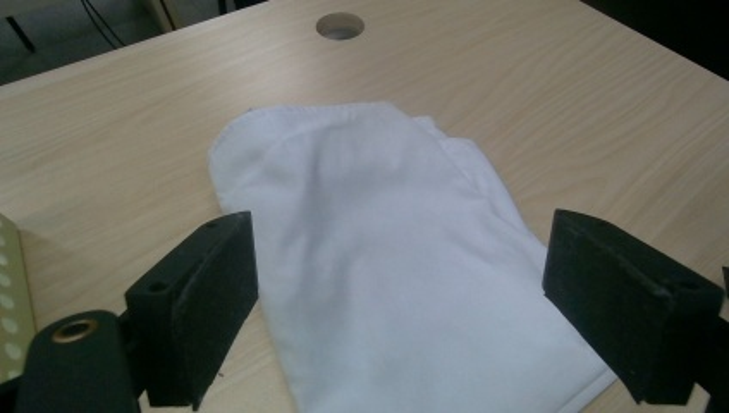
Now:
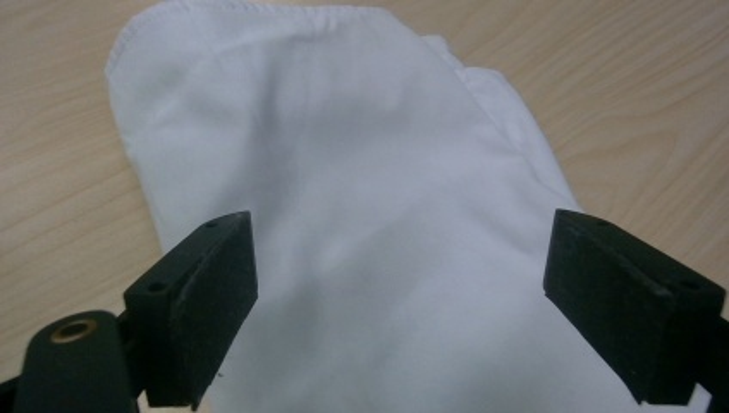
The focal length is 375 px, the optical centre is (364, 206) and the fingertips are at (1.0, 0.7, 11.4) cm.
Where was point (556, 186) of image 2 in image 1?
[511, 219]
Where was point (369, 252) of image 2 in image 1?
[382, 268]
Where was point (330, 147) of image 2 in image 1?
[354, 196]
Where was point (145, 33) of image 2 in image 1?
[238, 130]
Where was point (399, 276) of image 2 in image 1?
[403, 283]
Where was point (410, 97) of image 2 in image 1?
[406, 161]
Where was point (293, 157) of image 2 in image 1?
[330, 204]
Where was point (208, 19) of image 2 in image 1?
[277, 119]
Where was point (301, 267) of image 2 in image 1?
[337, 280]
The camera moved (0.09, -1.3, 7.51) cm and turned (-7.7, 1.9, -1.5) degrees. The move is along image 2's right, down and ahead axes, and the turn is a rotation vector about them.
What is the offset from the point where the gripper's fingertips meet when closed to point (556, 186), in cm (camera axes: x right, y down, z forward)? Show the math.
Same point in image 1: (511, 219)
Lens distortion: small
Without the rotation = (511, 219) rotated by (7.7, -1.9, 1.5) degrees = (498, 172)
Shift in x = 498 - 556 = -58 px
Pixels from centre = 498 - 364 = 134 px
Depth = (focal length * move right - pixels from centre * move ahead) / shift = (375 * 0.09 - 134 * 7.51) / (-58) = (33.75 - 1006.34) / (-58) = -972.59 / (-58) = 16.8 cm
Right of the camera = (x - centre x) * depth / focal length = (556 - 364) * 16.8 / 375 = 8.6 cm
Down from the camera = (y - centre y) * depth / focal length = (186 - 206) * 16.8 / 375 = -0.9 cm
Offset = (right, down, depth) - fingertips = (8.6, -0.9, 16.8) - (1.0, 0.7, 11.4) = (7.6, -1.6, 5.4) cm
Between the fingers? no
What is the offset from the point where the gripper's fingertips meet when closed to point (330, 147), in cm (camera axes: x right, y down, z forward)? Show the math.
Same point in image 1: (354, 196)
Lens distortion: small
Without the rotation = (354, 196) rotated by (7.7, -1.9, 1.5) degrees = (342, 145)
Shift in x = 342 - 330 = 12 px
Pixels from centre = 342 - 364 = -22 px
Depth = (focal length * move right - pixels from centre * move ahead) / shift = (375 * 0.09 - (-22) * 7.51) / 12 = (33.75 - (-165.22)) / 12 = 198.97 / 12 = 16.6 cm
Right of the camera = (x - centre x) * depth / focal length = (330 - 364) * 16.6 / 375 = -1.5 cm
Down from the camera = (y - centre y) * depth / focal length = (147 - 206) * 16.6 / 375 = -2.6 cm
Offset = (right, down, depth) - fingertips = (-1.5, -2.6, 16.6) - (1.0, 0.7, 11.4) = (-2.5, -3.3, 5.2) cm
Between the fingers? no
